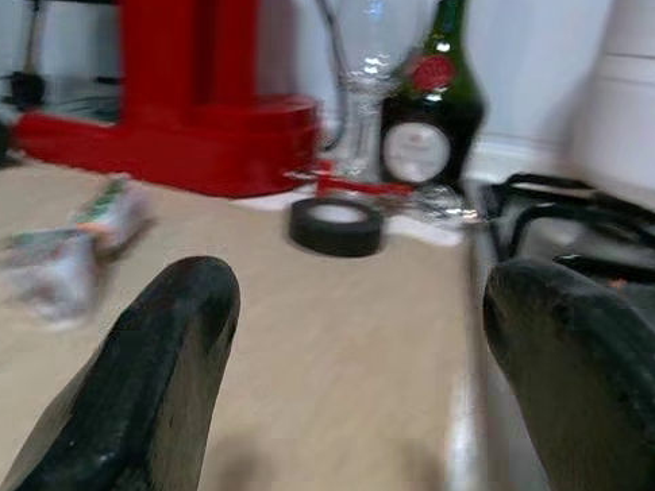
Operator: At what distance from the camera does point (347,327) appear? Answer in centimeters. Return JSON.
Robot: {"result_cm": 25.9}
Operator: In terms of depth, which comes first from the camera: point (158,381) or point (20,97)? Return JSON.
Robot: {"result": "point (158,381)"}
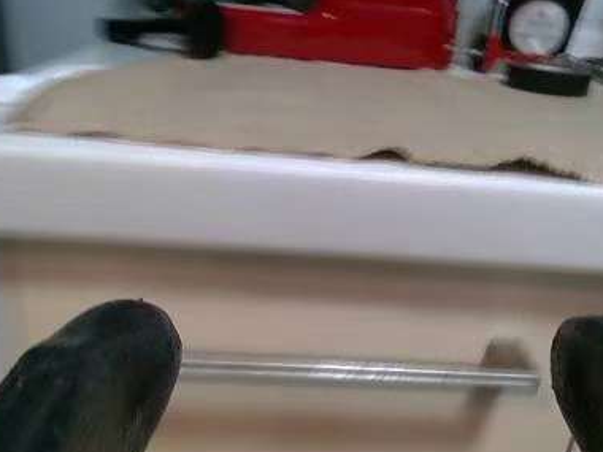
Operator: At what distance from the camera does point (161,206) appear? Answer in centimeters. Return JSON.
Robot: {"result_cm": 26.4}
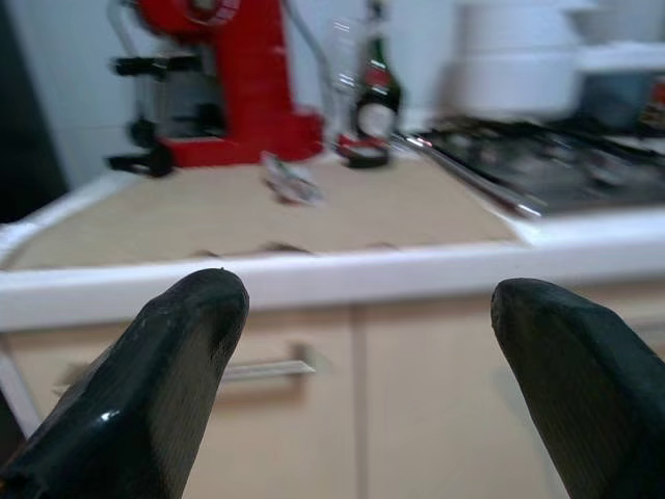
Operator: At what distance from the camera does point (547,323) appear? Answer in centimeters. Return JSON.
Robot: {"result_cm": 7.9}
